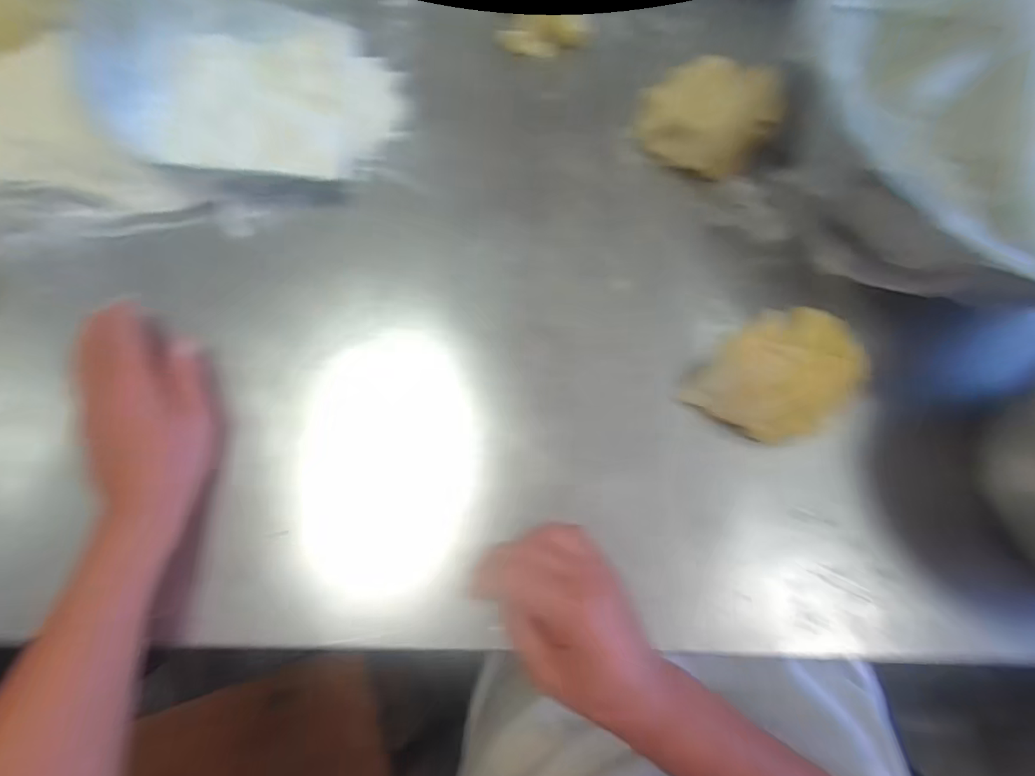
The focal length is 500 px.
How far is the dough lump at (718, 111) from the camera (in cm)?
45.0
